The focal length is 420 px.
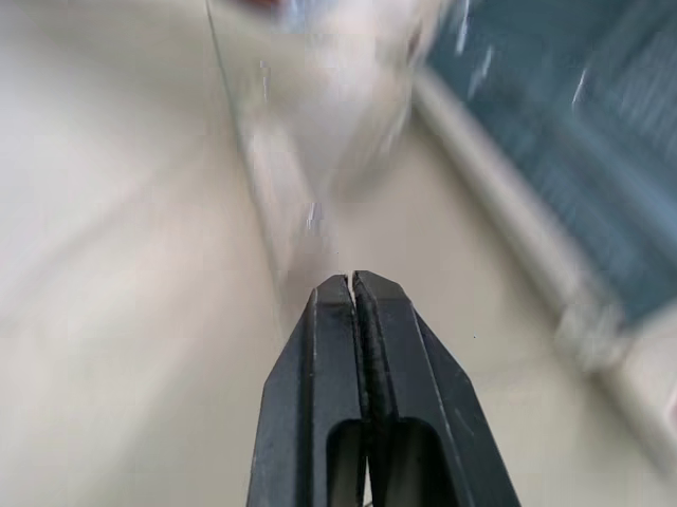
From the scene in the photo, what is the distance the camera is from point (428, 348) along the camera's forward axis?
0.068 meters

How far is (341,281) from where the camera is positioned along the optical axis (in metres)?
0.088

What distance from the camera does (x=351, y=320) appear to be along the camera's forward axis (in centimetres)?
7.3

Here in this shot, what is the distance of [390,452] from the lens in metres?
0.060

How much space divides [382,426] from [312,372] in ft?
0.041

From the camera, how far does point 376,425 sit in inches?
2.37

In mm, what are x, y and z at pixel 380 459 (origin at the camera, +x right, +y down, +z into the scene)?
(7, 31, 62)

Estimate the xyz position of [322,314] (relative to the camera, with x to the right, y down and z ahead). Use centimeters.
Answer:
(-0.2, 1.1, 7.4)

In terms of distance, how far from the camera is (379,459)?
6.2 cm

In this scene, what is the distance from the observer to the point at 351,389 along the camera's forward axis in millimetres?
61

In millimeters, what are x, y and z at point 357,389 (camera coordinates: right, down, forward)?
(4, 20, 61)

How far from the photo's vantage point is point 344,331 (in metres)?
0.070

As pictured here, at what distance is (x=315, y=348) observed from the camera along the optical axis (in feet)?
0.218
